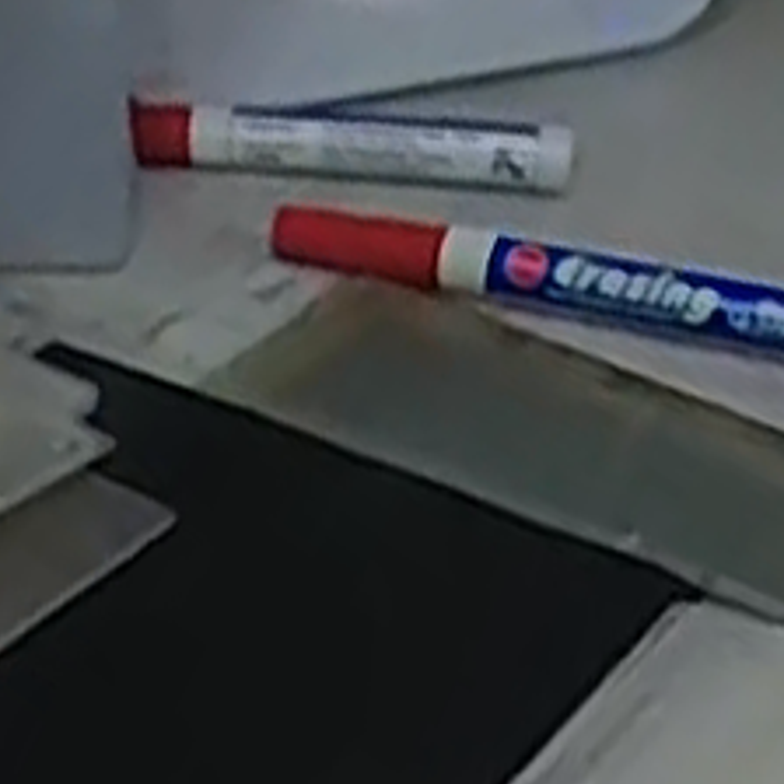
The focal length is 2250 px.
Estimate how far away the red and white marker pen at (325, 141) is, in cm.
57.7
